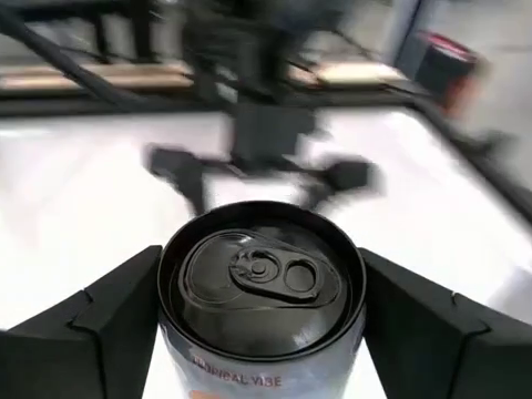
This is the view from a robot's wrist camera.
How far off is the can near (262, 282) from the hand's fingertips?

1.7 cm

